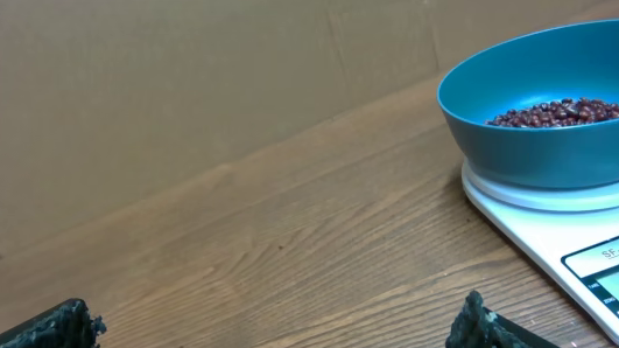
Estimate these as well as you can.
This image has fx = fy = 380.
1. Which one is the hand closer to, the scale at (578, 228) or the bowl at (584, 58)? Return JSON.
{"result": "scale"}
